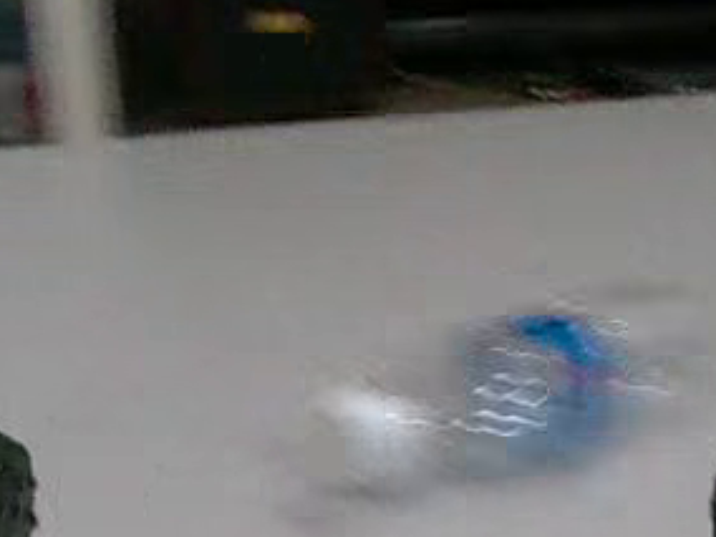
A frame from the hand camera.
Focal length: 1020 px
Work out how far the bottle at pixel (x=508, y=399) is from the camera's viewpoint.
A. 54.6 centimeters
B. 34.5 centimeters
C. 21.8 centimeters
B
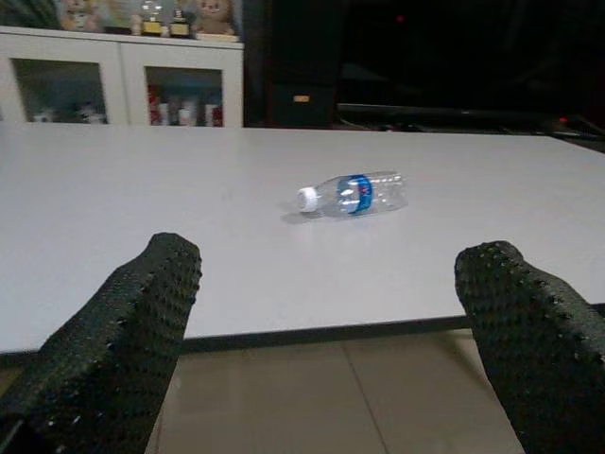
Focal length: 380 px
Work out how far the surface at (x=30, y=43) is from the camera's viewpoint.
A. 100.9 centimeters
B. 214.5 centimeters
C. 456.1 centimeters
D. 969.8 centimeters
A
